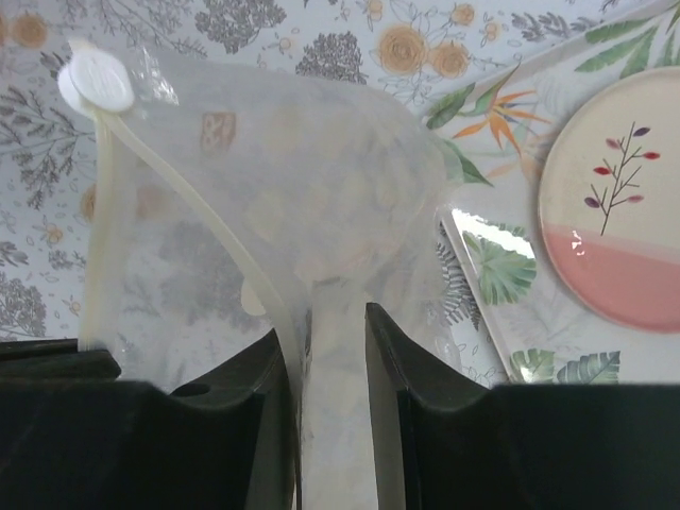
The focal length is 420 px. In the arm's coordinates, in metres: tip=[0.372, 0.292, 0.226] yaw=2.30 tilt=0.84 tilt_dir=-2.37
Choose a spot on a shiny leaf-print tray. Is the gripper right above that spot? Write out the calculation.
Shiny leaf-print tray: at (502, 122)
Spot straight below the gripper: (350, 273)
Offset right in the picture ≈ 0.125 m
Offset up in the picture ≈ 0.126 m
Picture right, in the arm's axes = (cos(yaw), sin(yaw)) = (cos(2.30), sin(2.30)) = (-0.666, 0.746)
Picture up, in the arm's axes = (-sin(yaw), cos(yaw)) = (-0.746, -0.666)
Move = offset right × picture right + offset up × picture up = 0.125 × (-0.666, 0.746) + 0.126 × (-0.746, -0.666) = (-0.177, 0.009) m
Goal = tip + move = (0.372, 0.292) + (-0.177, 0.009) = (0.195, 0.301) m
Length of the move = √((-0.177)² + 0.009²) = 0.177 m
Lined up (within 0.02 m)? 0.177 ≥ 0.02, so no
